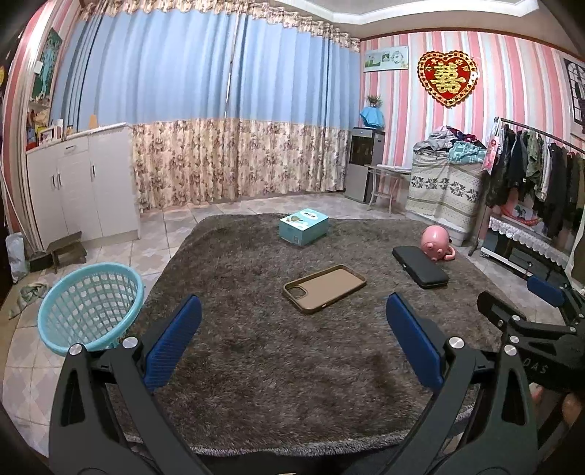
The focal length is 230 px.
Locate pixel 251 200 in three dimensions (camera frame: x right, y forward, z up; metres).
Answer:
(-0.477, 2.620, 0.383)

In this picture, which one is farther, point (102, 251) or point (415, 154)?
point (415, 154)

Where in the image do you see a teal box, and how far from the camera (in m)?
(303,226), 0.508 m

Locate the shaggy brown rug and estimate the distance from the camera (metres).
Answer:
(278, 350), 0.256 metres

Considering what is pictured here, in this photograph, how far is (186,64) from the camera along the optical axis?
63.56 inches

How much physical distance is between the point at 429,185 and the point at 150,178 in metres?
2.823

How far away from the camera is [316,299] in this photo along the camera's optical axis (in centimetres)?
35.3

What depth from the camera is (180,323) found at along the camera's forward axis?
0.083m

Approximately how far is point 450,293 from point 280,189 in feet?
8.589

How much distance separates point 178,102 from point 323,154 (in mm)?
1943

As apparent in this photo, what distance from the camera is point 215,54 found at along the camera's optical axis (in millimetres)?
1721

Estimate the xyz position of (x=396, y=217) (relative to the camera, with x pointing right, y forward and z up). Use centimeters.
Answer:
(123.7, 247.0, 19.1)

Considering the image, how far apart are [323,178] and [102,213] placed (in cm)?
267.9

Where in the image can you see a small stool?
(64, 249)

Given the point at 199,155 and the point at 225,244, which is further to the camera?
the point at 199,155

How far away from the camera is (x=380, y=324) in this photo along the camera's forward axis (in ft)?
0.980

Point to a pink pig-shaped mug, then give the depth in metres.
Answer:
[437,243], 0.467 metres

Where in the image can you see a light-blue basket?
(91, 307)

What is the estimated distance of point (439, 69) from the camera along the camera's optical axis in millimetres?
1755

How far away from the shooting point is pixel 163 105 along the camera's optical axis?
169.6 cm

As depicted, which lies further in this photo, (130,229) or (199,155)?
(199,155)

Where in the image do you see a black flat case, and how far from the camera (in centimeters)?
(420,266), 43.1 centimeters

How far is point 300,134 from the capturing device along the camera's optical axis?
265.9 cm
